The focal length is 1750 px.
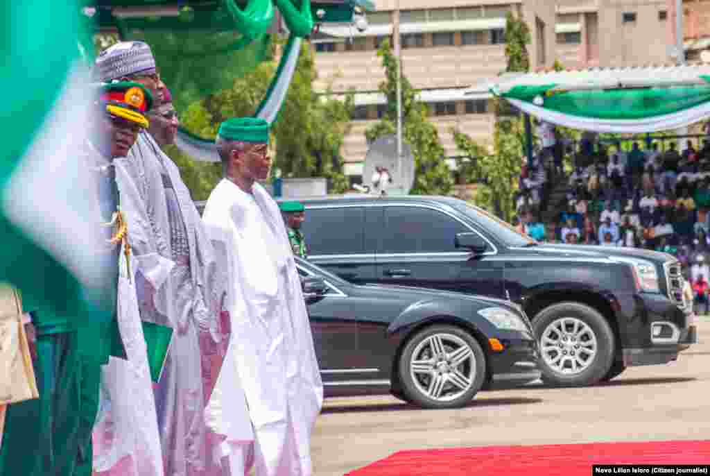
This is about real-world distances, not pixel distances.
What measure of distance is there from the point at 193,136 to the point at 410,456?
12.8 metres

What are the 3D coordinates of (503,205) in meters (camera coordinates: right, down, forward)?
(6.15, -1.34, 72.81)

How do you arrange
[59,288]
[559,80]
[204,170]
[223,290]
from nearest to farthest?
[59,288] < [223,290] < [559,80] < [204,170]

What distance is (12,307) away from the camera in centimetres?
448

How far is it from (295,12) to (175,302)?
55.3ft

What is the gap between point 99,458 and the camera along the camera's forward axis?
5.60 meters

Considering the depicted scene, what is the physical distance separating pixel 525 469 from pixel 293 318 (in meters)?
1.74

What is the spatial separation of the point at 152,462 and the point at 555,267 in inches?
415

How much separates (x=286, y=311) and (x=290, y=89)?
44.8 metres

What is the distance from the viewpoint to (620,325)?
15844 millimetres

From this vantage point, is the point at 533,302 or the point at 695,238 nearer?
the point at 533,302

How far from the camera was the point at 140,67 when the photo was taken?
6762 millimetres

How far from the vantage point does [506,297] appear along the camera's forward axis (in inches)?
626

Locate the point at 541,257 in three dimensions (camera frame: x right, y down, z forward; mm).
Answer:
(1700, 180, 15938)

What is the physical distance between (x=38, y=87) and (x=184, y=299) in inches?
91.0

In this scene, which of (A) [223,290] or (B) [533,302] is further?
(B) [533,302]

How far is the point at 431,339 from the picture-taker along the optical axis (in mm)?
14000

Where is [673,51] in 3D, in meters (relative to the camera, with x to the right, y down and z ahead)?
(9.12, -5.33, 50.12)

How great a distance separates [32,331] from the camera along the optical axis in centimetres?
464

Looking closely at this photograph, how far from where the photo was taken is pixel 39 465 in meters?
4.77

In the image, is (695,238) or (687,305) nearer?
(687,305)

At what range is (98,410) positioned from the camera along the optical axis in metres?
5.40

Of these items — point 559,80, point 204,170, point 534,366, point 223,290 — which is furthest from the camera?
point 204,170
